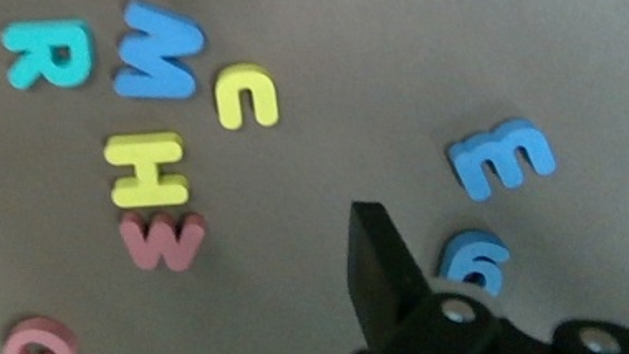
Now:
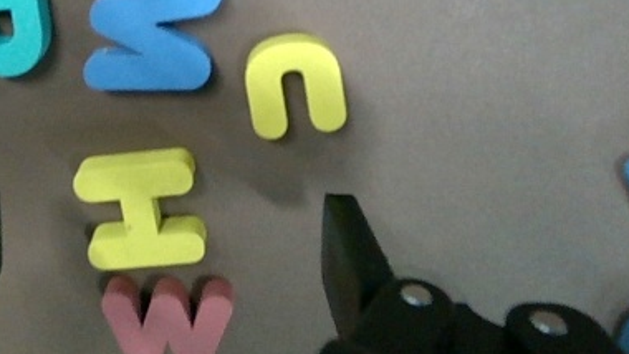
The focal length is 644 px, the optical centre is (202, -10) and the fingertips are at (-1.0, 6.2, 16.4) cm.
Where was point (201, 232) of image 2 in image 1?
[185, 185]
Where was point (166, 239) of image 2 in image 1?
[163, 189]
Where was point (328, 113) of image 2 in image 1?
[267, 114]
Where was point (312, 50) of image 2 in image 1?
[257, 77]
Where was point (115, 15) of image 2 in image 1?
[135, 52]
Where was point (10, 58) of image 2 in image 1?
[67, 76]
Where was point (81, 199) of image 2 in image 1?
[109, 162]
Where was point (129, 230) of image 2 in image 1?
[139, 183]
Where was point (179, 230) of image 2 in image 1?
[171, 183]
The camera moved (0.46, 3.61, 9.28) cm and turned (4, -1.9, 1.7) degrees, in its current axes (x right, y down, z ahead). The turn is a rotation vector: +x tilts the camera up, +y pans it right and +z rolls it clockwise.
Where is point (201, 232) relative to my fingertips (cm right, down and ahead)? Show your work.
In image 1: (185, 185)
Lens distortion: small
Without the rotation = (185, 185) rotated by (-4, 1.9, -1.7) degrees = (213, 235)
Parallax in x = 213 − 201 = 12 px
Pixels from centre = 213 − 202 = 11 px
Depth = (focal length × move right − pixels from centre × move ahead) ÷ parallax = (644 × 0.46 − 11 × 9.28) ÷ 12 = (296.24 − 102.08) ÷ 12 = 194.16 ÷ 12 = 16.2 cm
Right of the camera = (x − centre x) × depth ÷ focal length = (201 − 202) × 16.2 ÷ 644 = 0.0 cm
Down from the camera = (y − centre y) × depth ÷ focal length = (232 − (-10)) × 16.2 ÷ 644 = 6.1 cm
Offset = (right, down, depth) − fingertips = (0.0, 6.1, 16.2) − (-1.0, 6.2, 16.4) = (1.0, -0.1, -0.2) cm
Between the fingers? yes
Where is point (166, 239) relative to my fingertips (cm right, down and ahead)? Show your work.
In image 1: (163, 189)
Lens distortion: small
Without the rotation = (163, 189) rotated by (-4, 1.9, -1.7) degrees = (190, 240)
Parallax in x = 190 − 166 = 24 px
Pixels from centre = 190 − 202 = -12 px
Depth = (focal length × move right − pixels from centre × move ahead) ÷ parallax = (644 × 0.46 − (-12) × 9.28) ÷ 24 = (296.24 − (-111.36)) ÷ 24 = 407.6 ÷ 24 = 17.0 cm
Right of the camera = (x − centre x) × depth ÷ focal length = (166 − 202) × 17.0 ÷ 644 = -1.0 cm
Down from the camera = (y − centre y) × depth ÷ focal length = (239 − (-10)) × 17.0 ÷ 644 = 6.6 cm
Offset = (right, down, depth) − fingertips = (-1.0, 6.6, 17.0) − (-1.0, 6.2, 16.4) = (0.0, 0.4, 0.6) cm
Between the fingers? maybe
